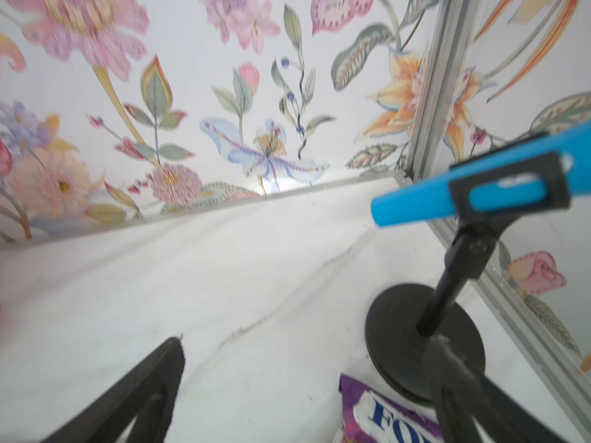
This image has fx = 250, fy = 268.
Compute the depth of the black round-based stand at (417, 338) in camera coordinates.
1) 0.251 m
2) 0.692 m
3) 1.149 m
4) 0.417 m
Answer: 1
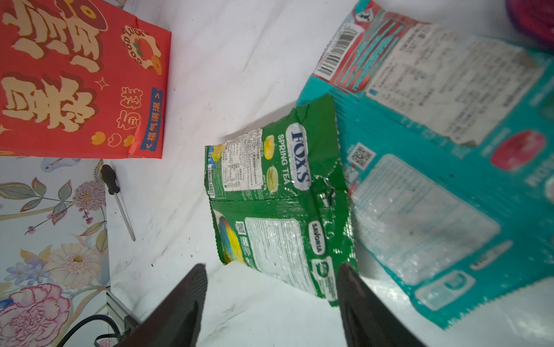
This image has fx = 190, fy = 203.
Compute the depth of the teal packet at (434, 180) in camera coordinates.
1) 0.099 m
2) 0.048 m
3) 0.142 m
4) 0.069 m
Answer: 1
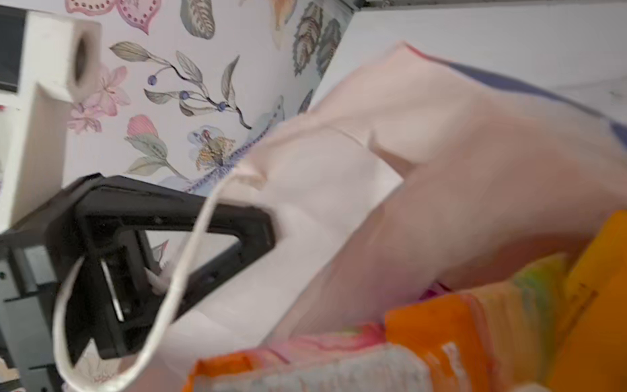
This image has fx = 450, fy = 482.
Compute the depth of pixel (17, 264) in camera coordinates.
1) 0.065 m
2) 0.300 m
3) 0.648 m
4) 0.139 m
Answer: 4
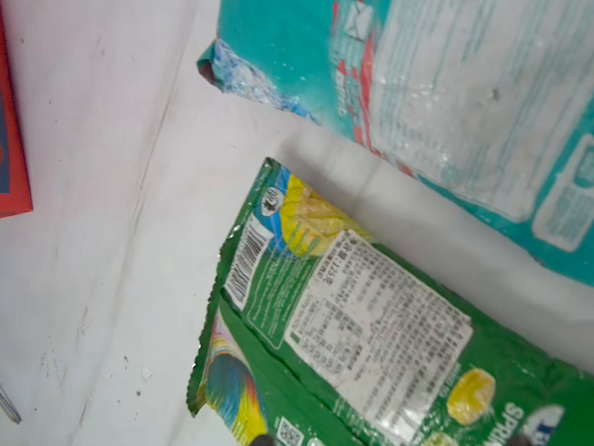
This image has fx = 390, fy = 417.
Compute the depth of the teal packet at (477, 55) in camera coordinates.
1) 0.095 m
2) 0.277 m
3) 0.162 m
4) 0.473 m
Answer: 1
